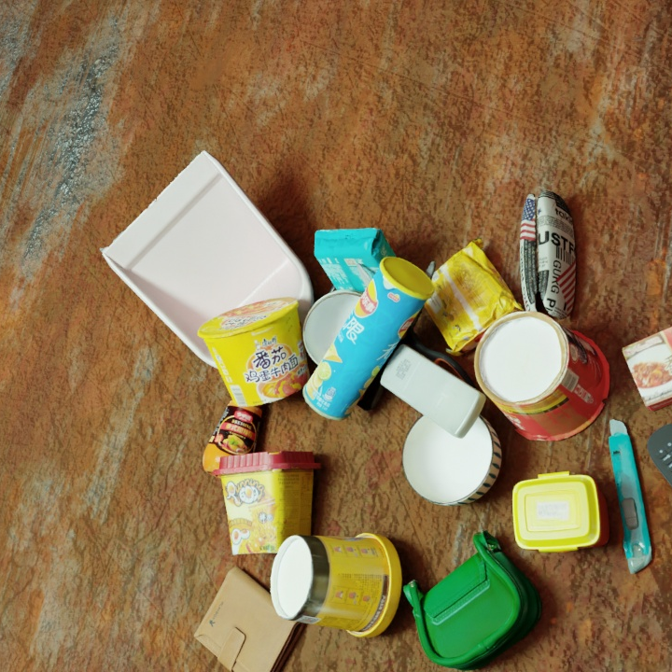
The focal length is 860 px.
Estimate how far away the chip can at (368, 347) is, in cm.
103.8
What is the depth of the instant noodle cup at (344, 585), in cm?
98.5
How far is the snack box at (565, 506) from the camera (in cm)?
91.0
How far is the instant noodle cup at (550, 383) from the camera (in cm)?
96.2
